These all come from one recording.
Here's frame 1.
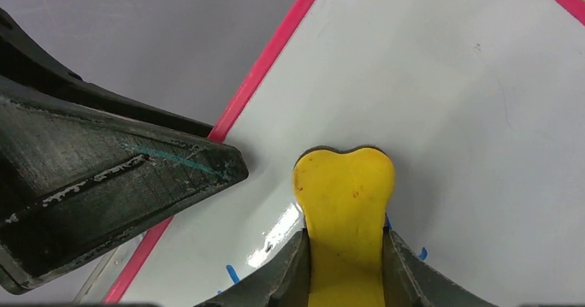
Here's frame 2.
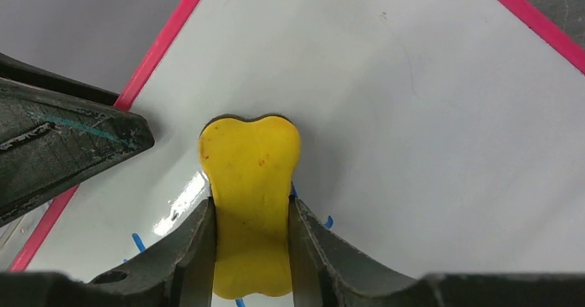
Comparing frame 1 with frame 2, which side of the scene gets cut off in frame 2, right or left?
left
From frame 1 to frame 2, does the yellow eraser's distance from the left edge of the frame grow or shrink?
shrink
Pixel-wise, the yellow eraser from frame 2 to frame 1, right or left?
right
